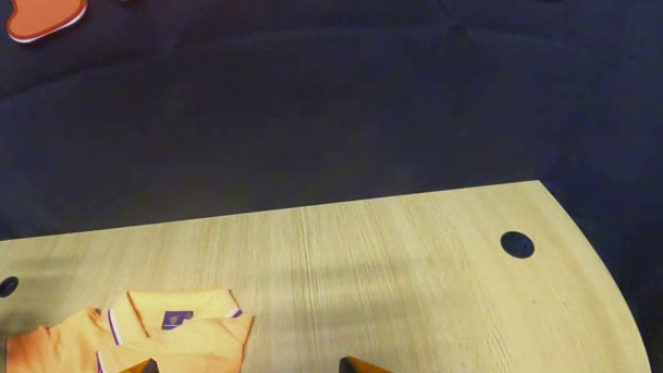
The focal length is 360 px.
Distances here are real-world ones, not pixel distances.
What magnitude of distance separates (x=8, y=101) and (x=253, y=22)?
1.149 feet

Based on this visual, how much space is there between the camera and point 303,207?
21.84 inches

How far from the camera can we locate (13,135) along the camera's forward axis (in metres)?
0.35

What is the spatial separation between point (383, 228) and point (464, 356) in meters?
0.24

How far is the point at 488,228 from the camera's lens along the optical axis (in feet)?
1.59

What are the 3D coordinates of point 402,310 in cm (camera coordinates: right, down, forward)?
(8.9, 15.6, 37.7)

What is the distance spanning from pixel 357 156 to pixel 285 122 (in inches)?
4.60

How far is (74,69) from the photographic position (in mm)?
309

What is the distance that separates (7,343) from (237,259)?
1.297 feet

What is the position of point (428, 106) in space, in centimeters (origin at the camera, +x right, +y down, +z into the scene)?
(12.8, -11.6, 42.9)

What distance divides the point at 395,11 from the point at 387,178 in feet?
0.92

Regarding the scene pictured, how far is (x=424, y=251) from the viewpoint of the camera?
0.46m

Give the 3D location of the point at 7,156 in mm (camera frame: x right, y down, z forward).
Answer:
(-492, -73, 369)

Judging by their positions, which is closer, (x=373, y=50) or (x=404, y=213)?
(x=373, y=50)

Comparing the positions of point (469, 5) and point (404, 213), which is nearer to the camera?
point (469, 5)

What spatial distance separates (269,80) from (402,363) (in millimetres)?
374

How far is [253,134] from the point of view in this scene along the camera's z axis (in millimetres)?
434

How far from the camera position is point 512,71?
1.281 ft

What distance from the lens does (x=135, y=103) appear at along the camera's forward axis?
0.37 metres

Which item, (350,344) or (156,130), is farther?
(156,130)

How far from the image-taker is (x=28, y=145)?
0.37 metres
